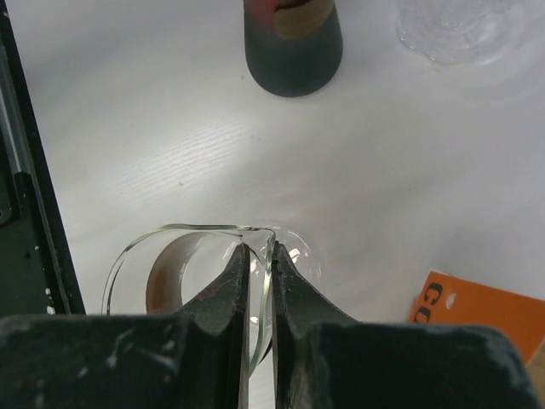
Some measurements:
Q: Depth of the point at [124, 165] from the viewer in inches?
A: 12.8
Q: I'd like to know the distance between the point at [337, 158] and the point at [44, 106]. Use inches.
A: 12.3
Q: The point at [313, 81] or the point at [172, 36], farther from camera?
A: point at [172, 36]
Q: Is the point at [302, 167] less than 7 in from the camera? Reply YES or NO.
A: NO
